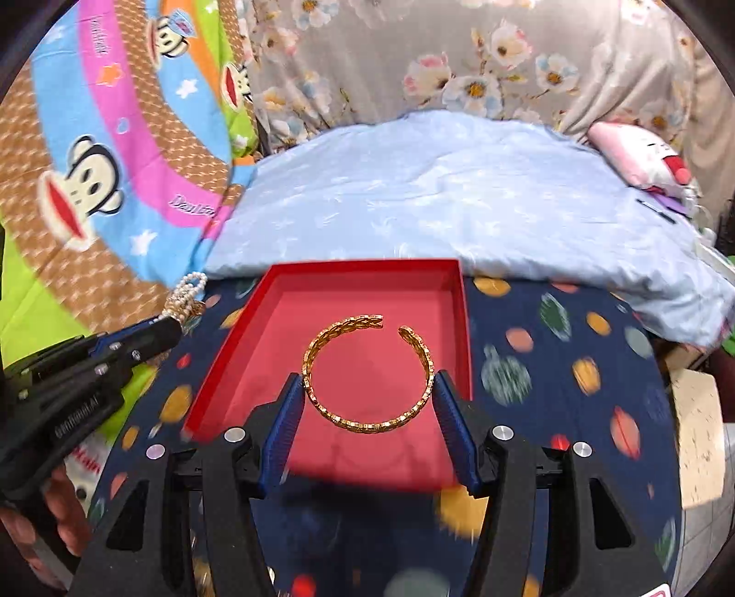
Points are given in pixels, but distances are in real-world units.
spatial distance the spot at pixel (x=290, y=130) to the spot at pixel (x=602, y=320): 1185 millimeters
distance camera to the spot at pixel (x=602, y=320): 276 millimeters
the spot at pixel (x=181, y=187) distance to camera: 486 millimeters
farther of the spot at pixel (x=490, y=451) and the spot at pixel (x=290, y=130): the spot at pixel (x=290, y=130)
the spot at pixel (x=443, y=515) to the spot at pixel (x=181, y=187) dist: 711 millimeters
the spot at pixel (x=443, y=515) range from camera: 174 millimeters
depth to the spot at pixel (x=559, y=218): 390 millimeters
